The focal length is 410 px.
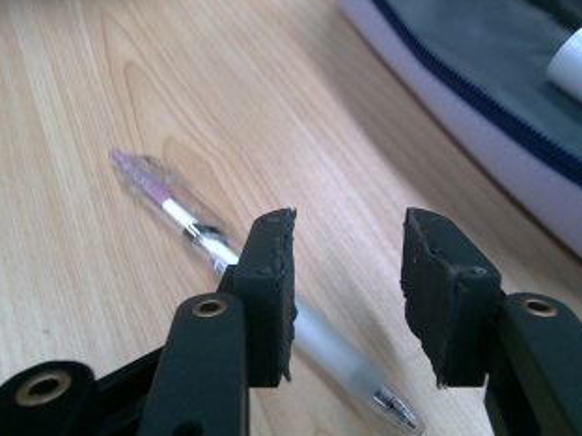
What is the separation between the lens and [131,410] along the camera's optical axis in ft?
0.211

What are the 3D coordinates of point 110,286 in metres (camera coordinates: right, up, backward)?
(-0.063, -0.024, -0.146)

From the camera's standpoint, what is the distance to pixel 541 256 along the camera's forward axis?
13.7cm

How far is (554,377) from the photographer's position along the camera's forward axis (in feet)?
0.167

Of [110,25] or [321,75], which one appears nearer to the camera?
[321,75]

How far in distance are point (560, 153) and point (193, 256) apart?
0.121 metres

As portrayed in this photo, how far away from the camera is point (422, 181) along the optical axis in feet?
0.512

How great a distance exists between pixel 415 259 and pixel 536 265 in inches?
2.91

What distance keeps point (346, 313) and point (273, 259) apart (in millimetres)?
64

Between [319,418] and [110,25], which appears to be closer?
[319,418]

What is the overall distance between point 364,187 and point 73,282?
0.367 feet

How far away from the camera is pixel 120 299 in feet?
0.471

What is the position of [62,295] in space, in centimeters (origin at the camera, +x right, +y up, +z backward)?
(-7.9, -2.7, -14.6)

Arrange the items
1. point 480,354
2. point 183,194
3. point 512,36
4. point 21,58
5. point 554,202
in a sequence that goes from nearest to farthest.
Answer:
point 480,354 → point 554,202 → point 183,194 → point 512,36 → point 21,58

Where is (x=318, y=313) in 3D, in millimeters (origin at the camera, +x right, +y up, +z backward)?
(9, -32, -134)

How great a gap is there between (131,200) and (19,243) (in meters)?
0.043

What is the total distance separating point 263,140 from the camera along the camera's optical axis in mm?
173

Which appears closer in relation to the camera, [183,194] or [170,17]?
[183,194]

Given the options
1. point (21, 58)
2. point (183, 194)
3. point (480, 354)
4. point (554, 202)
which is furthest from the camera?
point (21, 58)

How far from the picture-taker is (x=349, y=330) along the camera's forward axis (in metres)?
0.130

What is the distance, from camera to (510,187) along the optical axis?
0.131m

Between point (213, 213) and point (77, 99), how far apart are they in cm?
9.6

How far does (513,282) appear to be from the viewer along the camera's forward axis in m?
0.133
